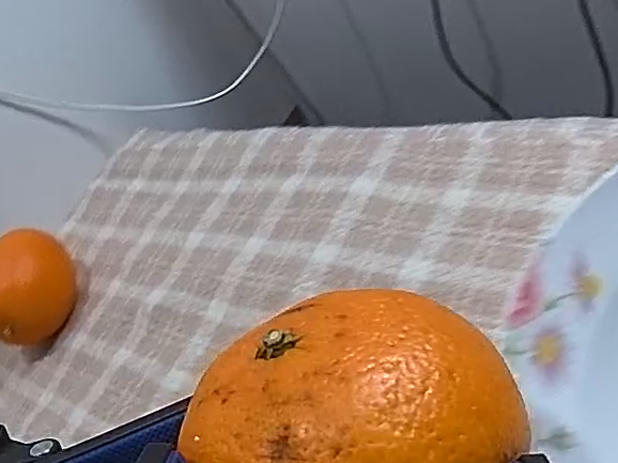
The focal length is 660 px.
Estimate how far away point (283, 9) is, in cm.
53.2
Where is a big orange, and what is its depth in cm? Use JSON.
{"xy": [365, 423], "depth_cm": 10.7}
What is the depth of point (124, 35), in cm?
48.2
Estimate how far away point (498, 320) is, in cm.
22.9
